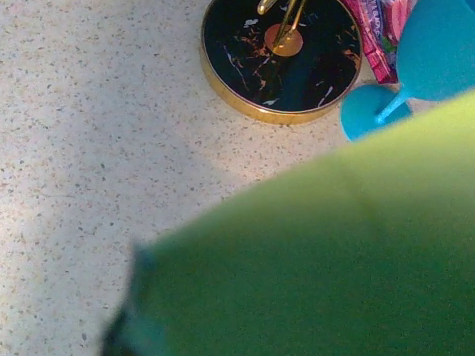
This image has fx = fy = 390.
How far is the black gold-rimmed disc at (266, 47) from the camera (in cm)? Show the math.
True size ≈ 15.1 cm
Endpoints: (202, 31), (359, 70)
Apparent size = √((359 - 202)² + (70 - 31)²) = 162 px
Depth = focal length · true size / apparent size = 390 · 15.1 / 162 = 36.4 cm
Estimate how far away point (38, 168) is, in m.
0.331
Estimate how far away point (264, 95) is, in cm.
34.6
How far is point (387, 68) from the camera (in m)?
0.368
